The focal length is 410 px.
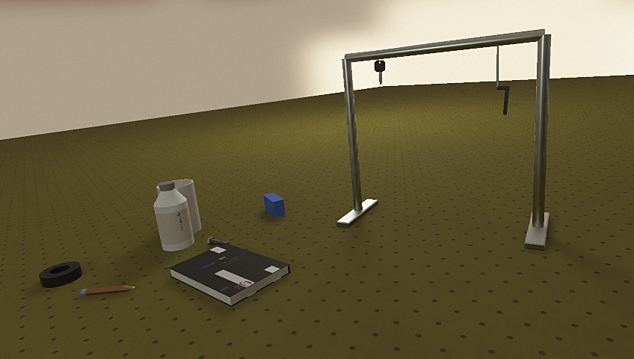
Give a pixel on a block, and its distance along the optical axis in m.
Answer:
(274, 204), 0.977 m

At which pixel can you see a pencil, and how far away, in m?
[105,290], 0.689 m

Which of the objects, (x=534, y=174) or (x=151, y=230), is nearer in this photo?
(x=534, y=174)

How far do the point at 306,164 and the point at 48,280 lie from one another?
0.934 meters

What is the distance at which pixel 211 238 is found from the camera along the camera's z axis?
33.56 inches

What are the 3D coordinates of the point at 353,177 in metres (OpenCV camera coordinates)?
(0.080, -0.004, 0.912)

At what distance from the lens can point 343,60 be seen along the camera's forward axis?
2.793 feet

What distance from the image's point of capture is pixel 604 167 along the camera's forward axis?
1.110 meters

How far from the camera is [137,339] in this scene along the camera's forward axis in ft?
1.830

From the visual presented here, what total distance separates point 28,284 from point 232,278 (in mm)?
405

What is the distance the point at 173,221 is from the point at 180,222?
0.015 meters

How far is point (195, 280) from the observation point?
2.204ft

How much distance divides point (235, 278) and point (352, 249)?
0.734 ft

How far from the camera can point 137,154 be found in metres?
2.183

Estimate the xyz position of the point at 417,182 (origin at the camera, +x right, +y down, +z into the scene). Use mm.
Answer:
(279, 7, 1151)

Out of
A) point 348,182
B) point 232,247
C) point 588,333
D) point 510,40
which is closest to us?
point 588,333

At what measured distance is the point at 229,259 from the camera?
73.4 cm

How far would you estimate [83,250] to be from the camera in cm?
89.7

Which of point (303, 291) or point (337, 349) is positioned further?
point (303, 291)

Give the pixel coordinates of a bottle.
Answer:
(173,218)
